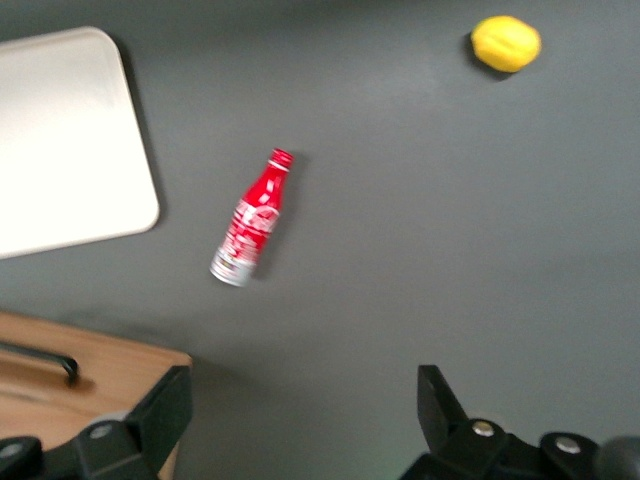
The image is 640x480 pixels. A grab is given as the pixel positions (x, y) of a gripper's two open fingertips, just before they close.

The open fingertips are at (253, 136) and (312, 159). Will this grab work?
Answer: No

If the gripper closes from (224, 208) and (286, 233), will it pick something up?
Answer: Yes

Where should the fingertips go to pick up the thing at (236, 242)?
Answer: [[232, 204], [282, 227]]

